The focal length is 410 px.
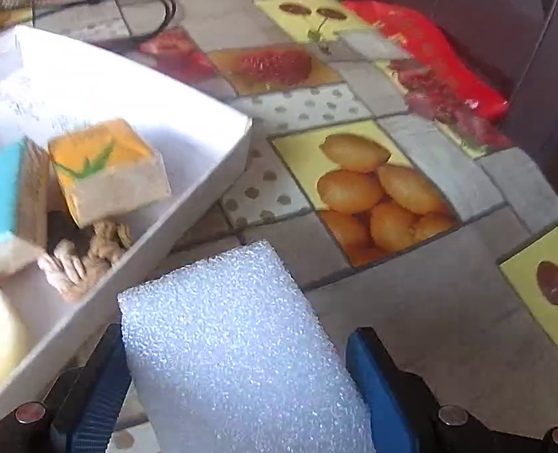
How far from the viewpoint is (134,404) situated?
16.5 centimetres

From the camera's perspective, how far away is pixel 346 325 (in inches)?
8.37

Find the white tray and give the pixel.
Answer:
(205, 173)

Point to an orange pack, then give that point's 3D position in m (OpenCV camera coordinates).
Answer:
[104,168], at (-0.083, -0.029, 0.184)

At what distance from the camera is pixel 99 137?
0.21 metres

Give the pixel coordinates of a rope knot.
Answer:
[85, 253]

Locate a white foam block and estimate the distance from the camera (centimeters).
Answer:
[251,400], 9.6 centimeters

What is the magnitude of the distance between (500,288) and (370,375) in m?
0.20

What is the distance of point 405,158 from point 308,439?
0.26 metres

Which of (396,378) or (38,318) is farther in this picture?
(38,318)

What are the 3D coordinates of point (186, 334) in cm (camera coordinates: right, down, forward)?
(-2.4, 2.9, 10.6)

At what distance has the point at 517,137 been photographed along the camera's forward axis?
1.927 ft

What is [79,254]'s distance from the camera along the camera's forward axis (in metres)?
0.18

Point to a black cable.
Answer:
(170, 8)

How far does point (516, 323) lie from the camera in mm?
230

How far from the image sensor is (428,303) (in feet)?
0.76

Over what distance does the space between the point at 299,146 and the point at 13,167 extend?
19.4 cm

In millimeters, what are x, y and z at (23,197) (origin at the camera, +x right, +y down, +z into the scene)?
(-124, -15, 173)

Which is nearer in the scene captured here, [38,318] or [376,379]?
[376,379]

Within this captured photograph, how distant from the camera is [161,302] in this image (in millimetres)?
111

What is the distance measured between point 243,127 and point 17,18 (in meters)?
0.38

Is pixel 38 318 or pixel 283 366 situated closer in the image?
pixel 283 366
